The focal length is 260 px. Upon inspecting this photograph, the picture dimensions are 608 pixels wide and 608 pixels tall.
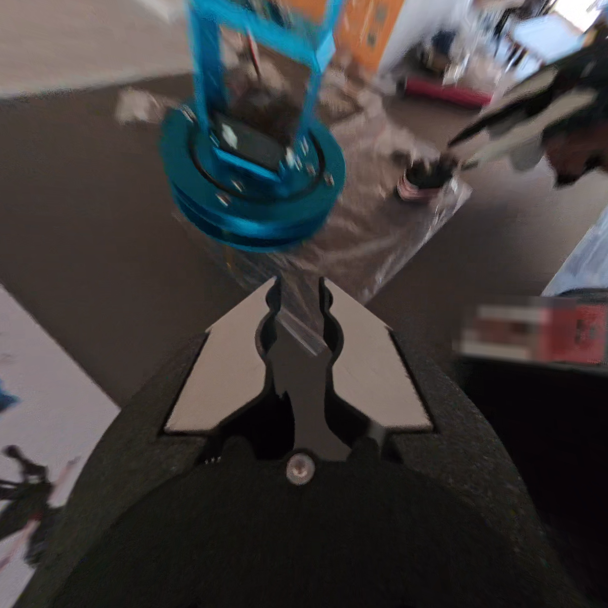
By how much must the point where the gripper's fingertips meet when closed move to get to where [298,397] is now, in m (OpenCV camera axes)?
(-0.004, 0.083, 0.036)

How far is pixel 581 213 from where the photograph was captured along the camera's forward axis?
0.369m

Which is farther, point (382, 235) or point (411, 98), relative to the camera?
point (411, 98)

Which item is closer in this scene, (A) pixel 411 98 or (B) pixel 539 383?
(B) pixel 539 383

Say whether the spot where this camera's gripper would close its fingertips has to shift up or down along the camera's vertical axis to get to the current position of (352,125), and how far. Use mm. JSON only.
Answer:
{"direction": "up", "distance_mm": 211}

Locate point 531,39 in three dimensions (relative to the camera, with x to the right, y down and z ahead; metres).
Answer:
(1.421, -1.655, 1.595)

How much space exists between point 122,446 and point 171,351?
5.20 inches

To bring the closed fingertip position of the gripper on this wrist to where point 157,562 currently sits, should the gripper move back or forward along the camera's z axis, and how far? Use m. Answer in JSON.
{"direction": "back", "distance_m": 0.113}

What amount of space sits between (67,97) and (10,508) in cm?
32.5

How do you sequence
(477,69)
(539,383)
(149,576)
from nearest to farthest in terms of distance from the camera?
(149,576) < (539,383) < (477,69)

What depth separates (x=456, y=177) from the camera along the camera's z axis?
0.332 meters

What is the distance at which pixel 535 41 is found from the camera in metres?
1.599

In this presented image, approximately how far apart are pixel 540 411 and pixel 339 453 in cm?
18.0

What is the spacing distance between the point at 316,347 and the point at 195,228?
145 millimetres

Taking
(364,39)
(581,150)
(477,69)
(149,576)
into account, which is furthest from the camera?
(477,69)

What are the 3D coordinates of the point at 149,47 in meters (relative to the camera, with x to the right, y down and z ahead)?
(-0.172, -0.286, 0.285)

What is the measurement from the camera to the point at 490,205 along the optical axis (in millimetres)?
328

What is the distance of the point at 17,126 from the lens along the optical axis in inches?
8.50

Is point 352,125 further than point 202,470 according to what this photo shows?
Yes

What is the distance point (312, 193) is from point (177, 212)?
12.9 cm

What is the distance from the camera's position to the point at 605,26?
2302 mm

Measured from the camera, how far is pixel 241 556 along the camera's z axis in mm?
41

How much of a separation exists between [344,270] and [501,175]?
1.000ft

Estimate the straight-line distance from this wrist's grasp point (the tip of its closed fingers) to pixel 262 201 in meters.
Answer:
0.053

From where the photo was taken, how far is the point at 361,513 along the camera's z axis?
0.149ft

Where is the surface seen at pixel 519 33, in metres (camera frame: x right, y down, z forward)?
(1.343, -1.682, 1.587)

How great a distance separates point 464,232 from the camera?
0.298m
